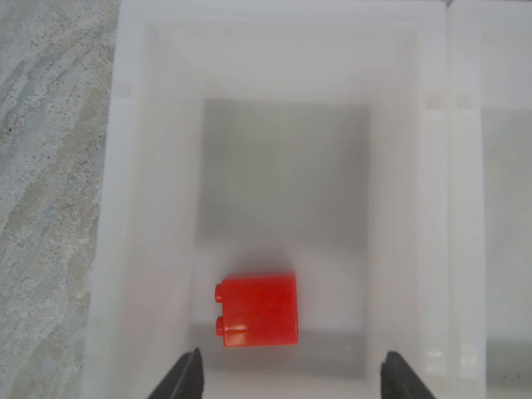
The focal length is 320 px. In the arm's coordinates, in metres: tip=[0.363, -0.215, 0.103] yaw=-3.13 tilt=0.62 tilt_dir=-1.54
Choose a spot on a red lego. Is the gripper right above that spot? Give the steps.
Red lego: at (258, 308)
Spot straight below the gripper: (294, 308)
Error right in the picture ≈ -0.018 m
Error up in the picture ≈ -0.001 m
Picture right, in the arm's axes = (cos(yaw), sin(yaw)) = (cos(-3.13), sin(-3.13)) = (-1.000, -0.012)
Picture up, in the arm's axes = (-sin(yaw), cos(yaw)) = (0.012, -1.000)
Move = error right · picture right + error up · picture up = -0.018 · (-1.000, -0.012) + (-0.001) · (0.012, -1.000) = (0.018, 0.001) m
New position = tip + move = (0.363, -0.215) + (0.018, 0.001) = (0.381, -0.214) m
Length of the move = √(0.018² + 0.001²) = 0.018 m
Lined up (within 0.02 m)? 0.018 < 0.02, so yes
